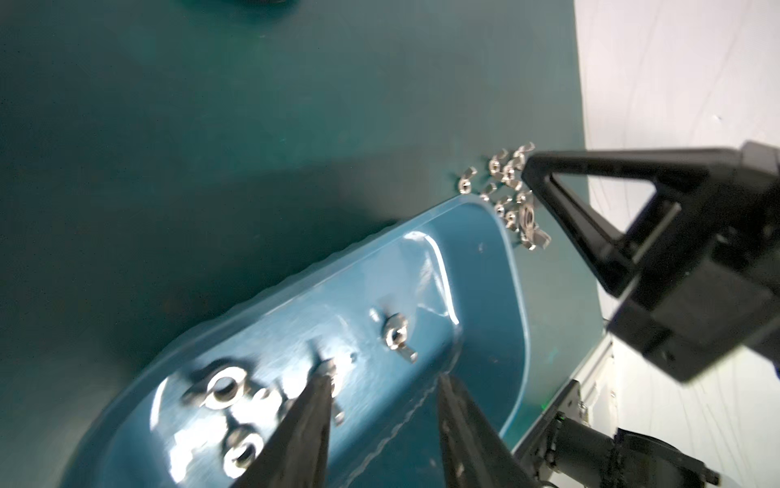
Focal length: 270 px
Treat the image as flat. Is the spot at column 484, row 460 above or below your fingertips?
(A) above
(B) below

B

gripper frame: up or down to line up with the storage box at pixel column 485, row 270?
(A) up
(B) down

B

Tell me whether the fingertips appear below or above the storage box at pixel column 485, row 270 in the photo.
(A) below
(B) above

A

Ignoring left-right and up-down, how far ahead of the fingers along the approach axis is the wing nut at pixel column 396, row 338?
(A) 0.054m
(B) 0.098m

B

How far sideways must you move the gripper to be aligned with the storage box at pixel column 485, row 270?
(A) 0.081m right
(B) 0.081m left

A

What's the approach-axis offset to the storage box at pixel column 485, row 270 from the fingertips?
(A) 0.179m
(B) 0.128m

B

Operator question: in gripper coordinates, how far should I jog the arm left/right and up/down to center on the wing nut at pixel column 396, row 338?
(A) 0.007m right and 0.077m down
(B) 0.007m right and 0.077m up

A

